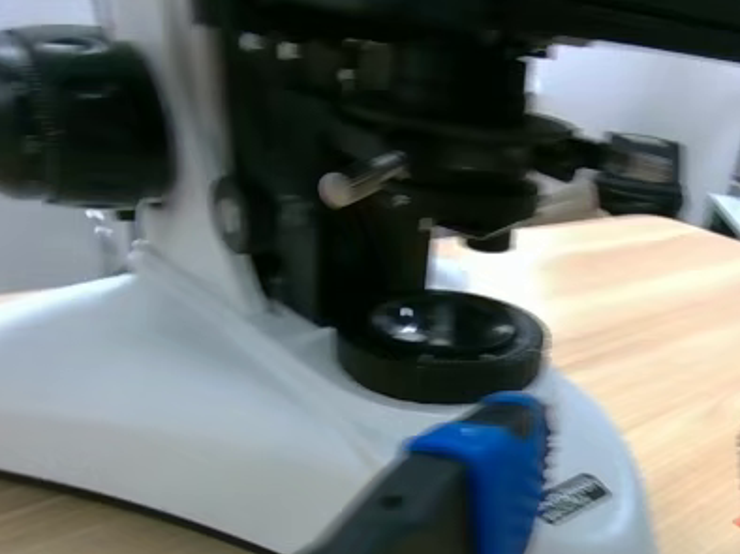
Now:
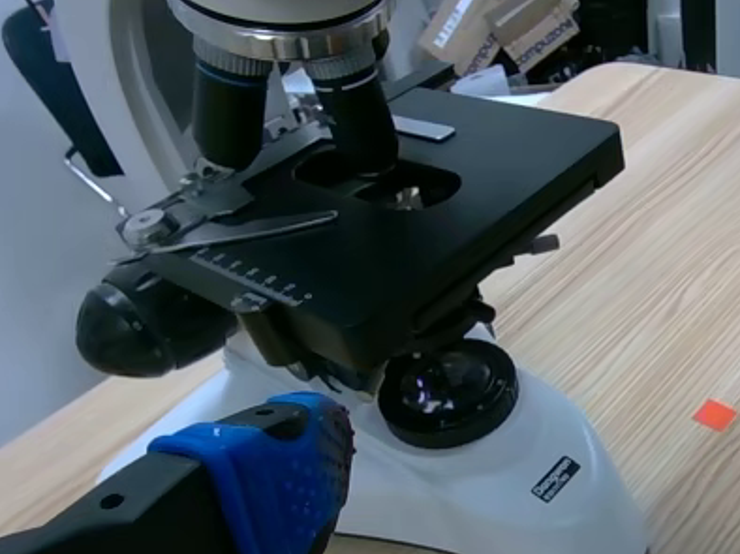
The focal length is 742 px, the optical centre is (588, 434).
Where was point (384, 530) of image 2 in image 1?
[266, 527]
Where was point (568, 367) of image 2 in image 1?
hidden
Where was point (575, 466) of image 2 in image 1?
[600, 492]
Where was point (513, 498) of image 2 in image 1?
hidden
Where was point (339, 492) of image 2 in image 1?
on the gripper
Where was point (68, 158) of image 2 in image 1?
hidden
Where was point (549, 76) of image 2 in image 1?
hidden
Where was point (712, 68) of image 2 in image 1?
hidden
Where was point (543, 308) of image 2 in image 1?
hidden
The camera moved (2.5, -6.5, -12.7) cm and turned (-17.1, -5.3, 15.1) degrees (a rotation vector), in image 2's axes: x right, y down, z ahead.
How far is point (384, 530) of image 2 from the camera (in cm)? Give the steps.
In image 1: (266, 527)
Lens distortion: small
Without the rotation = (266, 527) rotated by (17.1, 5.3, -15.1) degrees = (352, 376)
Parallax in y = 376 - 530 = -154 px
Pixels from centre = 376 - 434 = -58 px
Depth = (focal length * move down - pixels from centre * move ahead) / parallax = (742 * (-6.5) - (-58) * (-12.7)) / (-154) = (-4823 - 736.6) / (-154) = -5559.6 / (-154) = 36.1 cm
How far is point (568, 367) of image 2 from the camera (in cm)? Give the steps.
In image 1: hidden, so can't triangulate
Depth ~ 46.8 cm
